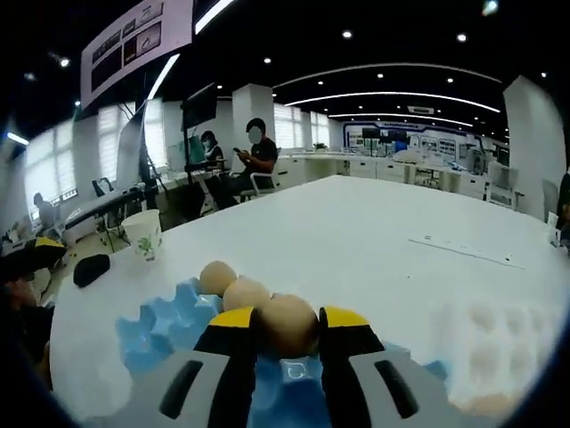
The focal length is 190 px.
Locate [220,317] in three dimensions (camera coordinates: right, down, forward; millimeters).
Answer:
(-35, 50, 84)

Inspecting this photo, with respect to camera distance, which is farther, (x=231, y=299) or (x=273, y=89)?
(x=273, y=89)

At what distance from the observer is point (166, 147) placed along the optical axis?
11.658ft

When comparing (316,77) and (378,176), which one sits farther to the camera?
(316,77)

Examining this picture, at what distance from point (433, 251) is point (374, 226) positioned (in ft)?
0.446

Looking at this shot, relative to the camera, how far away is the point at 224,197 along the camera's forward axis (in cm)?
198.0

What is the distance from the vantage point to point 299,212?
0.452m

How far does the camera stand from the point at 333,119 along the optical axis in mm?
5692

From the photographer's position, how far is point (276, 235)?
1.133ft

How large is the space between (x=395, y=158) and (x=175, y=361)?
2822 mm

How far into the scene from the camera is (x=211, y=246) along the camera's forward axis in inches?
12.41

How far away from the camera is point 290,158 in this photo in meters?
3.180

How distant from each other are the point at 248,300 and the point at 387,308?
14.2 centimetres

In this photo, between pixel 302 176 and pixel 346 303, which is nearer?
pixel 346 303

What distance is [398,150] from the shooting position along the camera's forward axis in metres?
2.765

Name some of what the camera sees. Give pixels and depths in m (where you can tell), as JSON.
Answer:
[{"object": "white tray", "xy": [486, 344]}, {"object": "blue egg tray", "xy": [151, 331]}, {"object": "table", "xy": [375, 236], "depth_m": 0.313}, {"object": "thin strip", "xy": [464, 252]}]

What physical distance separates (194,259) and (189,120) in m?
1.551

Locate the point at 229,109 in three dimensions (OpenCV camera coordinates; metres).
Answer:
(-1.661, -3.173, 4.461)
